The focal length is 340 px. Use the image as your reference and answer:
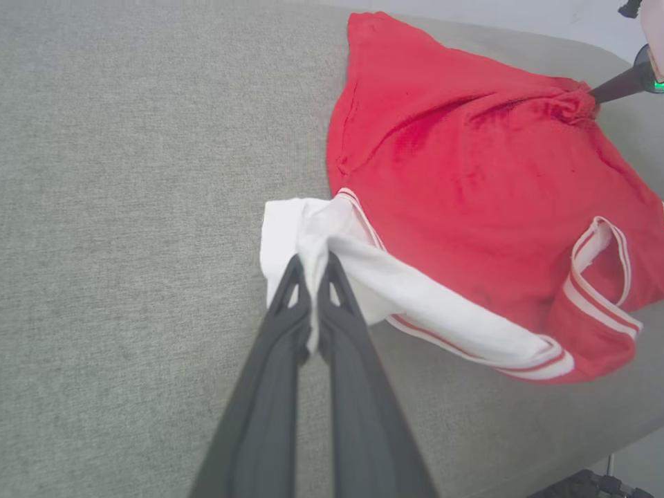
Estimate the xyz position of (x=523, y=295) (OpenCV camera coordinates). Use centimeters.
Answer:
(12.9, 3.1, 22.9)

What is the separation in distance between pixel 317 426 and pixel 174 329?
0.095 m

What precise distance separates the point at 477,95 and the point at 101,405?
37.0 cm

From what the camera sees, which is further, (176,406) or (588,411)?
(588,411)

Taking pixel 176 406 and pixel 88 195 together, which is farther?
pixel 88 195

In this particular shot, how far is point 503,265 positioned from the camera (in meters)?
0.239

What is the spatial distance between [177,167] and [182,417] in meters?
0.153

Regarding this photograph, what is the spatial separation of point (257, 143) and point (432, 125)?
6.00 inches

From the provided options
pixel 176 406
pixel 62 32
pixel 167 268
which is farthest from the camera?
pixel 62 32

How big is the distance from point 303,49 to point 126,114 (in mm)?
178

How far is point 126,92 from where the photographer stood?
0.246 metres

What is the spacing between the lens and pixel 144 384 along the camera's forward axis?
0.564ft

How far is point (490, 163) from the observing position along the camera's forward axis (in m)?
0.287

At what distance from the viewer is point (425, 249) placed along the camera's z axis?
23.0 centimetres

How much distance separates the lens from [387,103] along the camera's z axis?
0.287 m

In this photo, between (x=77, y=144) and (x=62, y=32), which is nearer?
(x=77, y=144)

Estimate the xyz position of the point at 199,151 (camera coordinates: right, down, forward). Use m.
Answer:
(-0.093, -0.069, 0.233)

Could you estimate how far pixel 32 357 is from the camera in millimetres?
163

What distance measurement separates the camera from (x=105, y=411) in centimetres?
16.4

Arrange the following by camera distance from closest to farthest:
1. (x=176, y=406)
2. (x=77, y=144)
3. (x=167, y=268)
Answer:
1. (x=176, y=406)
2. (x=167, y=268)
3. (x=77, y=144)

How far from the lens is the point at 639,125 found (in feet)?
1.334

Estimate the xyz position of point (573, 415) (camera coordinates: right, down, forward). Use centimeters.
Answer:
(16.1, 11.1, 22.3)

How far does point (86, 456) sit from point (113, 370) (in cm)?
4.0
